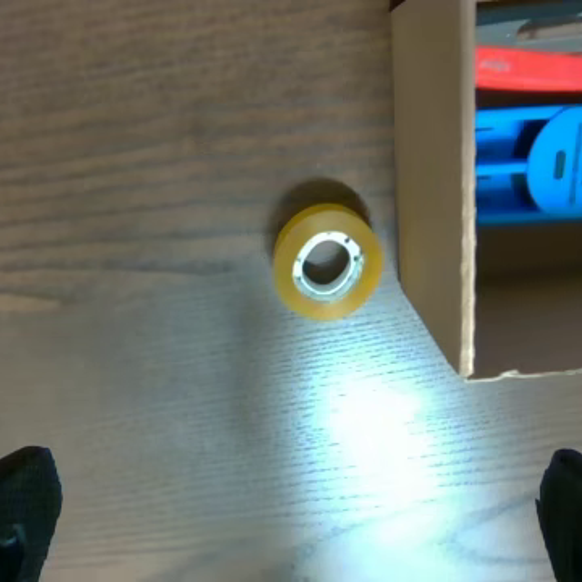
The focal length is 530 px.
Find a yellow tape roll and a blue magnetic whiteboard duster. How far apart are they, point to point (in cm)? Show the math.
Yellow tape roll: at (325, 223), depth: about 25.0 cm
Blue magnetic whiteboard duster: at (579, 162), depth: about 23.6 cm
Gap in the image plane: about 11.7 cm
Depth gap = 25.0 - 23.6 = 1.4 cm
Straight-line distance = sqrt(gap in the image plane^2 + depth gap^2) = sqrt(11.7^2 + 1.4^2) = 11.8 cm
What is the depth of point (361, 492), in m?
0.330
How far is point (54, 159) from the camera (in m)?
0.251
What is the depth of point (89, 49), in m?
0.235
